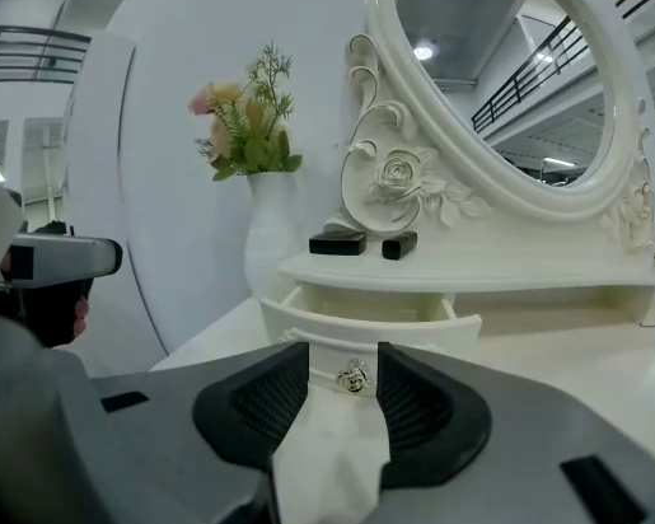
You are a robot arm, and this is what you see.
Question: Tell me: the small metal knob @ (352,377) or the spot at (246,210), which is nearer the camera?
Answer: The small metal knob @ (352,377), I think.

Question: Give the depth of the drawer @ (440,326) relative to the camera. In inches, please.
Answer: Estimated at 4.4 inches.

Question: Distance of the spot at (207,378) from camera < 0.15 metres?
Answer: Yes.

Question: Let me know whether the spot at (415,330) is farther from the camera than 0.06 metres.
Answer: Yes.

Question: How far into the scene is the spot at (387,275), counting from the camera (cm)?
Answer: Depth: 16.1 centimetres.

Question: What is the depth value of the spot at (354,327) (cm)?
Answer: Somewhere near 12.4 centimetres.

